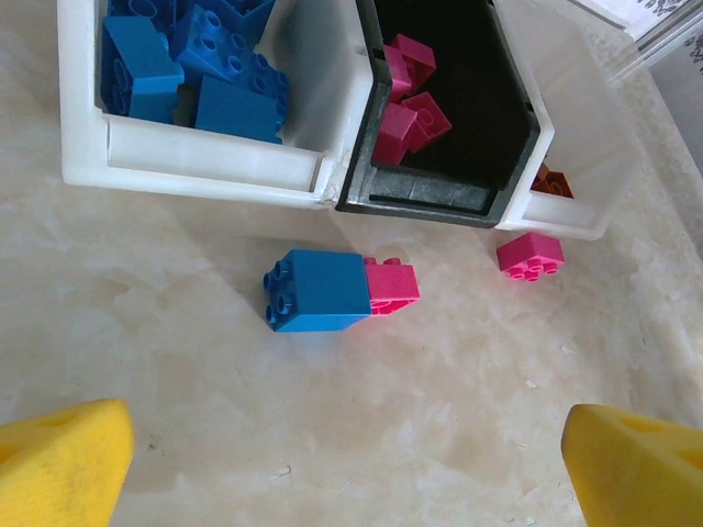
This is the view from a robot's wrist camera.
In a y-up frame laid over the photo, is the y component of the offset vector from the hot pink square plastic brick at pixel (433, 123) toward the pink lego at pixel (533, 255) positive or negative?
negative
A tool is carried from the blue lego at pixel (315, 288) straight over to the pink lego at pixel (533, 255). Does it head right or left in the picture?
right
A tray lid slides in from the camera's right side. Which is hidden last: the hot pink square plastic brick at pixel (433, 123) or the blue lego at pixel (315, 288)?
the blue lego
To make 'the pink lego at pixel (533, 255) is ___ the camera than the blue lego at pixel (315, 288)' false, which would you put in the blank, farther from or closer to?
closer to
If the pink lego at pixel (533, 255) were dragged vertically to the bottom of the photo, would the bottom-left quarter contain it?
no
